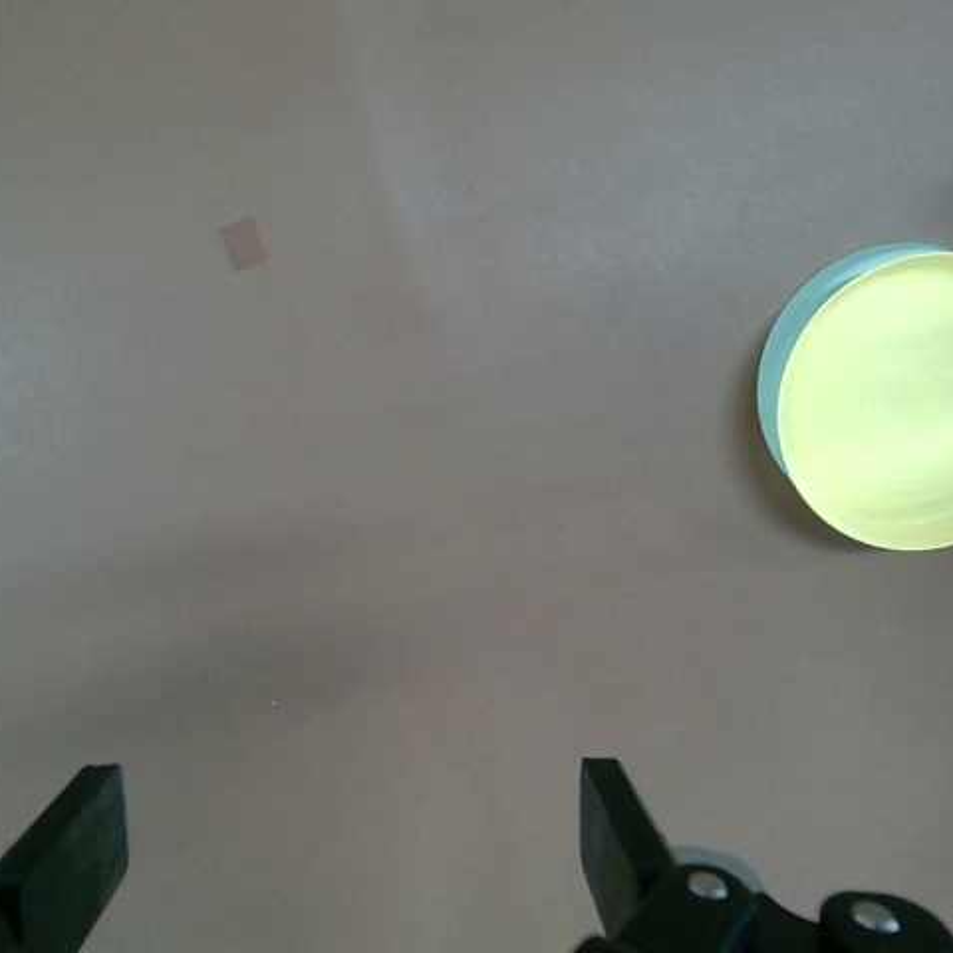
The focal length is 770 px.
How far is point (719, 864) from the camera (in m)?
0.563
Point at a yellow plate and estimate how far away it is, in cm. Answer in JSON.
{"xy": [908, 378], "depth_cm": 50.1}
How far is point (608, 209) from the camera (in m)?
0.496
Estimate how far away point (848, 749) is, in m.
0.548
